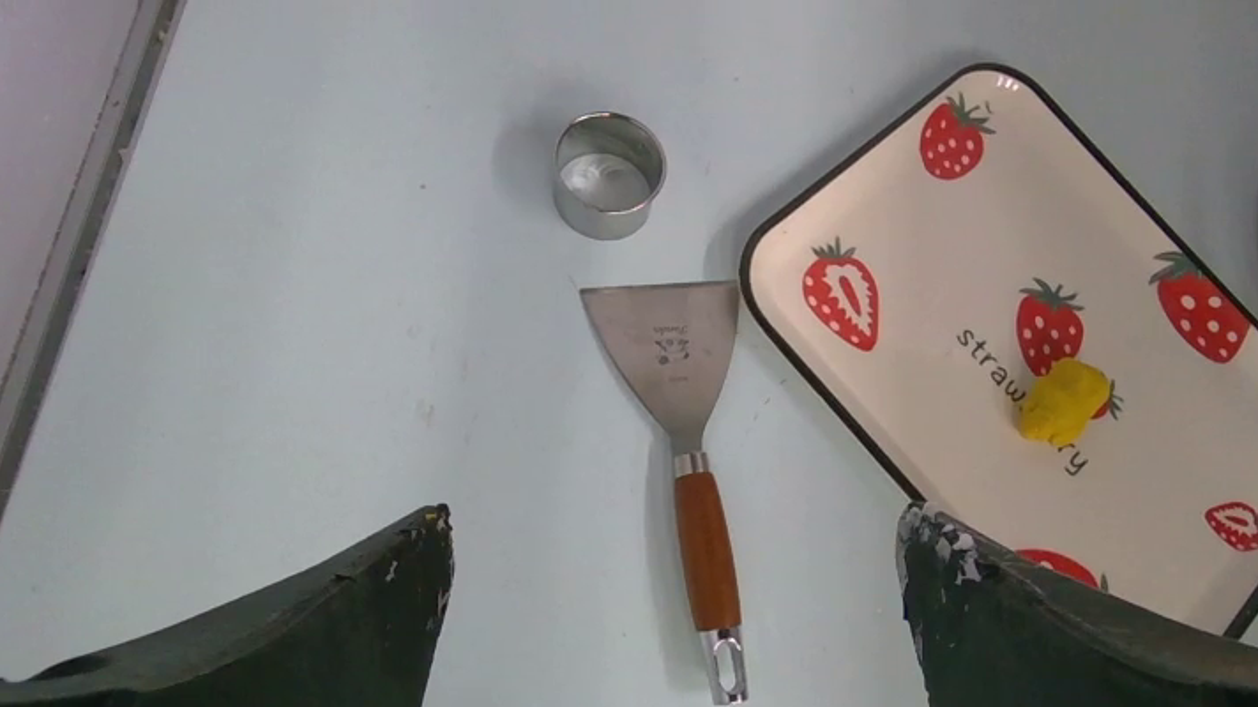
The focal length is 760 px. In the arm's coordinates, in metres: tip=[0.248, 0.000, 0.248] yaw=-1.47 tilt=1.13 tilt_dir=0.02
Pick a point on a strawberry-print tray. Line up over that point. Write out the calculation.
Strawberry-print tray: at (974, 257)
Going straight down, the gripper lands at: (593, 585)
Offset right in the image: about 0.229 m
Offset up in the image: about 0.200 m
Image right, in the arm's axes = (cos(yaw), sin(yaw)) = (cos(-1.47), sin(-1.47)) = (0.101, -0.995)
Image up, in the arm's axes = (-sin(yaw), cos(yaw)) = (0.995, 0.101)
Move = offset right * image right + offset up * image up = 0.229 * (0.101, -0.995) + 0.200 * (0.995, 0.101) = (0.222, -0.208) m
New position = tip + move = (0.248, 0.000) + (0.222, -0.208) = (0.470, -0.208) m
Distance to move = sqrt(0.222^2 + (-0.208)^2) = 0.304 m
Already lined up (within 0.02 m)? 0.304 >= 0.02, so no
